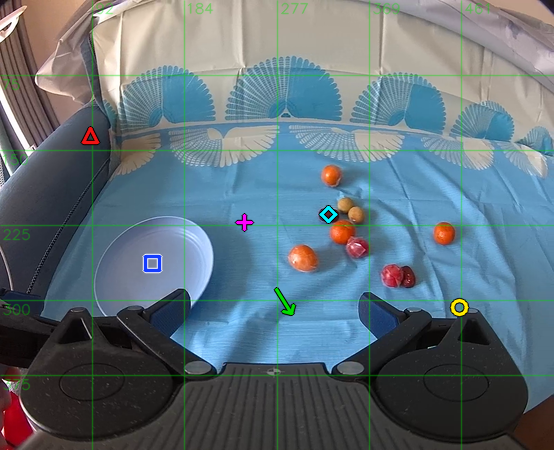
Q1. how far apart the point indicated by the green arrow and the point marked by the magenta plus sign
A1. Approximately 17.2 cm

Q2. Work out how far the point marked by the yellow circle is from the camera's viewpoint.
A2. Approximately 28.3 cm

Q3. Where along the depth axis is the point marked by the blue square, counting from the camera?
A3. Approximately 36.2 cm

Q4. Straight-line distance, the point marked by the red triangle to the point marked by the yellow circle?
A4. Approximately 80.6 cm

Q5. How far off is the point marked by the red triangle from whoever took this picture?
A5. Approximately 47.9 cm

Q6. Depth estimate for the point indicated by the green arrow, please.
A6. Approximately 31.1 cm

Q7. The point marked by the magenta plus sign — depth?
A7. Approximately 41.7 cm

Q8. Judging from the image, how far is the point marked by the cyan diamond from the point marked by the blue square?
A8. Approximately 27.9 cm

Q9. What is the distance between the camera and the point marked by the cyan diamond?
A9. Approximately 39.6 cm

